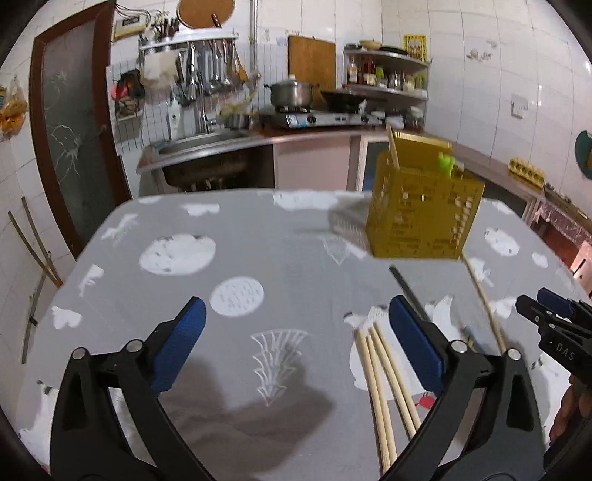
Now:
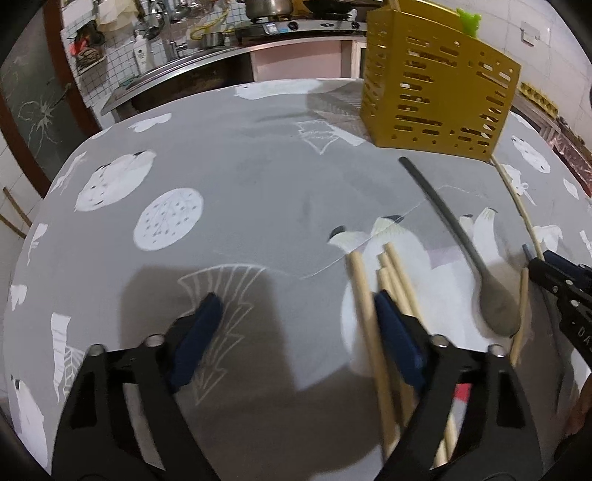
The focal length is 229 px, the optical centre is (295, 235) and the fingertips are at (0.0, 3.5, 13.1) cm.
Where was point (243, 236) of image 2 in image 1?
[293, 315]
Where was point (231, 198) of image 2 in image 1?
[282, 290]
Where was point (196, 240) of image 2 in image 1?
[261, 314]
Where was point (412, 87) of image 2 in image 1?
[402, 218]
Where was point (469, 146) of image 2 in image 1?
[441, 251]
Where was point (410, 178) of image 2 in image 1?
[394, 281]
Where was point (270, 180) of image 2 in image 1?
[307, 281]
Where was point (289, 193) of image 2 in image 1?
[319, 291]
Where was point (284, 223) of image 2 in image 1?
[317, 309]
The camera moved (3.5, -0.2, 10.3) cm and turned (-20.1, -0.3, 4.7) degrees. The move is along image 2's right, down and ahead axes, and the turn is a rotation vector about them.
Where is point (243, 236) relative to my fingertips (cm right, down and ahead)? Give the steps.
In image 1: (293, 315)
Lens distortion: small
With the camera's turn undone = (293, 315) rotated by (20.1, 0.3, -4.7) degrees = (297, 232)
Shift in x = 297 - 243 = 54 px
Pixels from centre = 297 - 295 = 2 px
Depth = (focal length × move right - pixels from centre × move ahead) / shift = (229 × 3.5 - 2 × 10.3) / 54 = (801.5 - 20.6) / 54 = 780.9 / 54 = 14.5 cm
Right of the camera = (x - centre x) × depth / focal length = (243 - 295) × 14.5 / 229 = -3.3 cm
Down from the camera = (y - centre y) × depth / focal length = (236 - 235) × 14.5 / 229 = 0.1 cm
Offset = (right, down, depth) - fingertips = (-3.3, 0.1, 14.5) - (0.0, 3.5, 13.1) = (-3.3, -3.4, 1.4) cm
Between the fingers? no
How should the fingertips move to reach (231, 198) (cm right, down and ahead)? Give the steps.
In image 1: (282, 290)
Lens distortion: small
With the camera's turn undone = (282, 290) rotated by (20.1, 0.3, -4.7) degrees = (285, 209)
Shift in x = 285 - 231 = 54 px
Pixels from centre = 285 - 295 = -10 px
Depth = (focal length × move right - pixels from centre × move ahead) / shift = (229 × 3.5 - (-10) × 10.3) / 54 = (801.5 - (-103)) / 54 = 904.5 / 54 = 16.8 cm
Right of the camera ≈ -4.9 cm
Down from the camera ≈ -2.9 cm
Offset = (right, down, depth) - fingertips = (-4.9, -2.9, 16.8) - (0.0, 3.5, 13.1) = (-4.9, -6.4, 3.7) cm
Between the fingers? no
